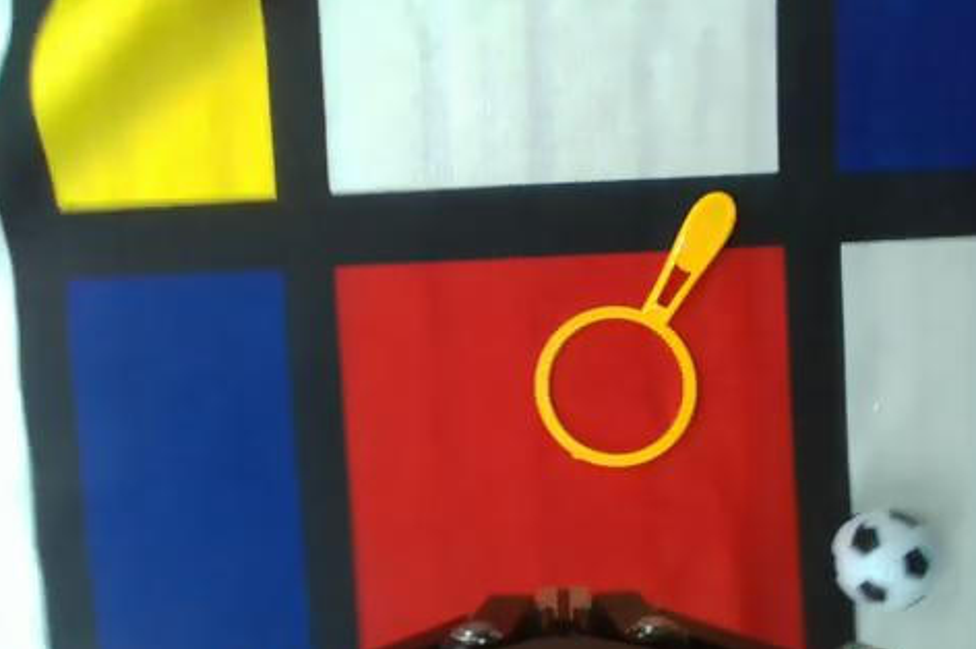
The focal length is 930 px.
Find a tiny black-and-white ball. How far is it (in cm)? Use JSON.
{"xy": [879, 542], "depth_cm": 34.0}
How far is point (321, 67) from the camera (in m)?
0.358
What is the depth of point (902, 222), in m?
0.351
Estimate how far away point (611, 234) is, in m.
0.355
